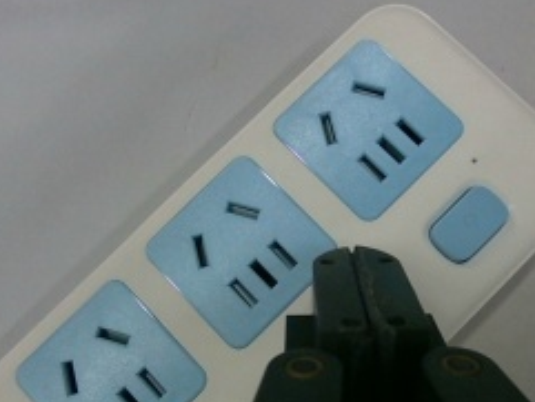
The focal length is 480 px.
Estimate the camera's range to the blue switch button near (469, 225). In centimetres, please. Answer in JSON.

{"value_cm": 11.1}

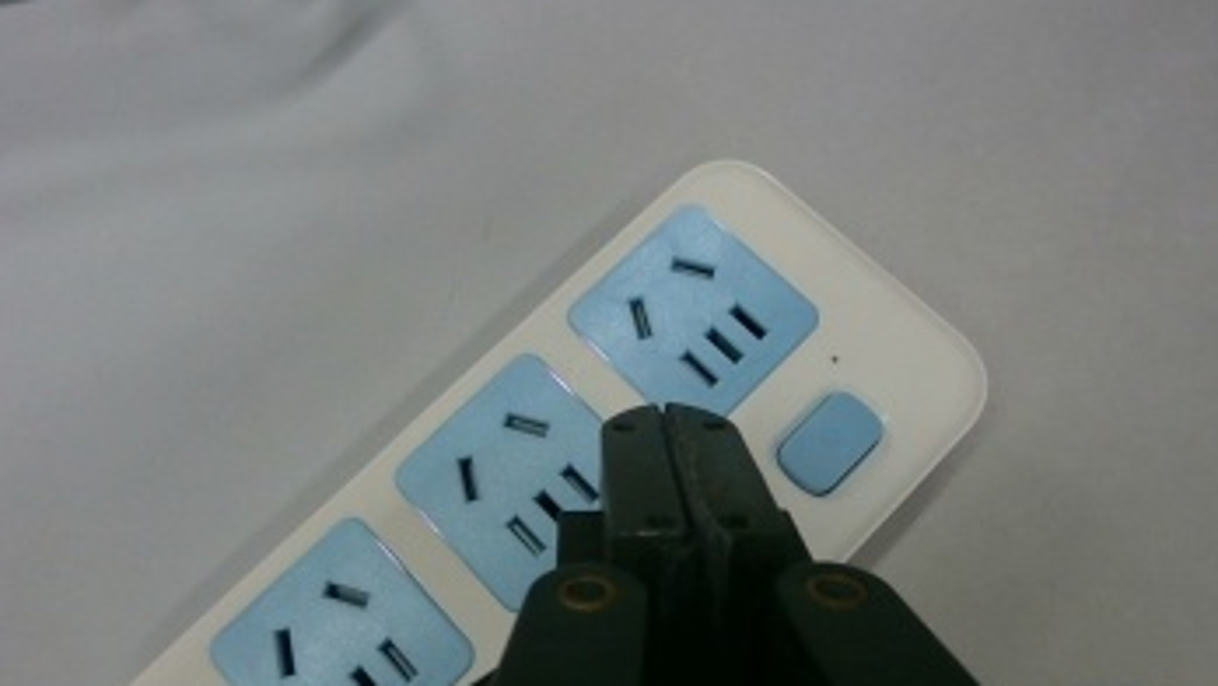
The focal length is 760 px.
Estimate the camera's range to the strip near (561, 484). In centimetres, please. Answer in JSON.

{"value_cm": 13.3}

